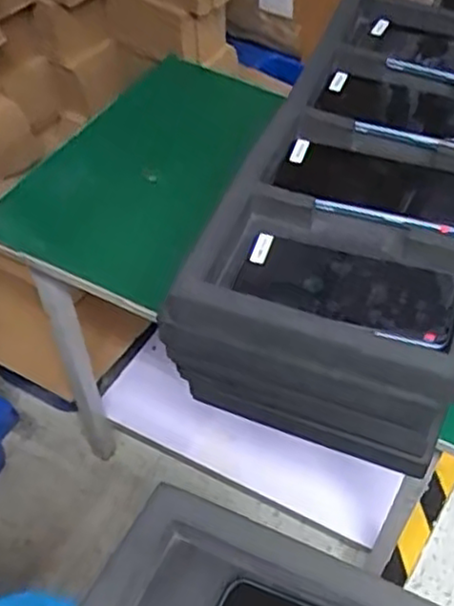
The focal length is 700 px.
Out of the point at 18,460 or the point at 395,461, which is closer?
the point at 395,461

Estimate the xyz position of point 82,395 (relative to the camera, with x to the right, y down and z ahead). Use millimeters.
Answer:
(-204, 134, 1010)

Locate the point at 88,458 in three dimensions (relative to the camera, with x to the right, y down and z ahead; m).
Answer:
(-0.228, 0.259, 1.161)

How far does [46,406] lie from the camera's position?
122.9 centimetres

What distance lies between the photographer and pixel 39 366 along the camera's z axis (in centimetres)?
123.2

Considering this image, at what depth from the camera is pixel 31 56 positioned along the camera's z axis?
112.5cm

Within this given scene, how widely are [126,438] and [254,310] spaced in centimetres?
74.1

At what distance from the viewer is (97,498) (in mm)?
1108

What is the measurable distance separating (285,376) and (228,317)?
64 mm

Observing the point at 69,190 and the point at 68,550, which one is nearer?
the point at 69,190

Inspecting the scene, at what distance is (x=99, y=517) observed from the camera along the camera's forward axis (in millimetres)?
1079

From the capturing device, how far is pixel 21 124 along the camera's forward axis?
1151 mm

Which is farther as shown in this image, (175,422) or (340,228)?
(175,422)

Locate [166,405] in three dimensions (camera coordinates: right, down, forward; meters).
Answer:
(-0.095, 0.162, 1.101)

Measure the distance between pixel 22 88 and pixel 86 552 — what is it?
2.319 ft

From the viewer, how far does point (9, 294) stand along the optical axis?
4.048 ft

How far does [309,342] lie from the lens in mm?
487

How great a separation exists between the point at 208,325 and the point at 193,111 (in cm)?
48.7

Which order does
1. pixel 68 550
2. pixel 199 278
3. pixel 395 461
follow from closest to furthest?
pixel 199 278 < pixel 395 461 < pixel 68 550

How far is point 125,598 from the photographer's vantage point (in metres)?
0.384

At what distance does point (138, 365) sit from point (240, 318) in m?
0.662

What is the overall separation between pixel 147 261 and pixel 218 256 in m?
0.216

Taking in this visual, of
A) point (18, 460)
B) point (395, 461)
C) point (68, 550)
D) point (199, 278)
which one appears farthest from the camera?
point (18, 460)
